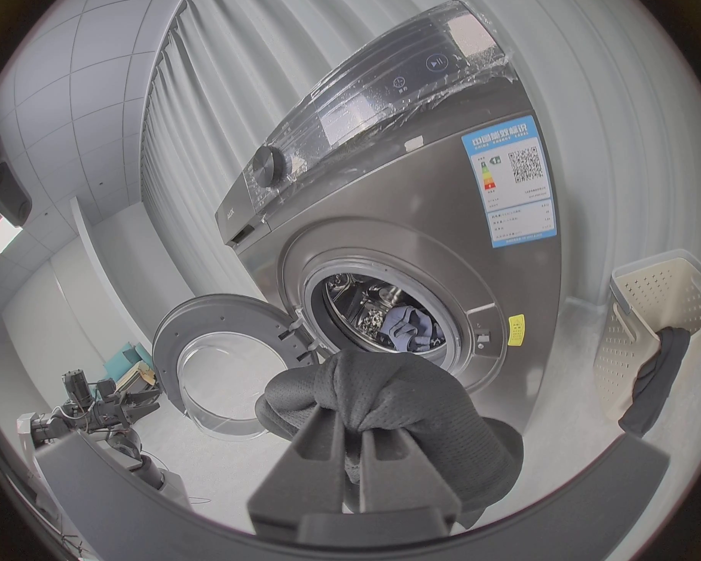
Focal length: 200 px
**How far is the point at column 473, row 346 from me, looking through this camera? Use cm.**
Around 26.2 centimetres.

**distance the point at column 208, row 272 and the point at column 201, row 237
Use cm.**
Around 51.9 centimetres.

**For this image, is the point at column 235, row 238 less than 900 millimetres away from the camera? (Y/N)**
Y.

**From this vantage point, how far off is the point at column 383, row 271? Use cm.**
Around 26.7 centimetres.

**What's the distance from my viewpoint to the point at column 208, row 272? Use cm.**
Around 203.3 centimetres.

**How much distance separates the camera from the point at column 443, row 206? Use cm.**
Around 17.8 centimetres.

